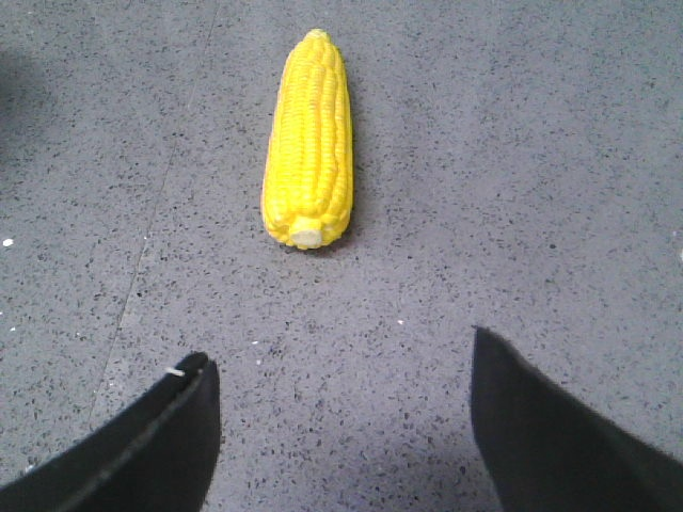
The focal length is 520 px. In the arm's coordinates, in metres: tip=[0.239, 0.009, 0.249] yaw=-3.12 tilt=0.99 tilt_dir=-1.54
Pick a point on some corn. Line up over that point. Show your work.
Corn: pixel (306, 196)
Spot straight below the gripper: (362, 508)
Offset right in the image ≈ -0.022 m
Offset up in the image ≈ 0.139 m
Image right, in the arm's axes = (cos(yaw), sin(yaw)) = (cos(-3.12), sin(-3.12)) = (-1.000, -0.022)
Image up, in the arm's axes = (-sin(yaw), cos(yaw)) = (0.022, -1.000)
Move = offset right × image right + offset up × image up = -0.022 × (-1.000, -0.022) + 0.139 × (0.022, -1.000) = (0.025, -0.139) m
New position = tip + move = (0.239, 0.009) + (0.025, -0.139) = (0.264, -0.130) m
Distance to move = √(0.025² + (-0.139)²) = 0.141 m
Lined up before moving (within 0.02 m)? 0.141 ≥ 0.02, so no
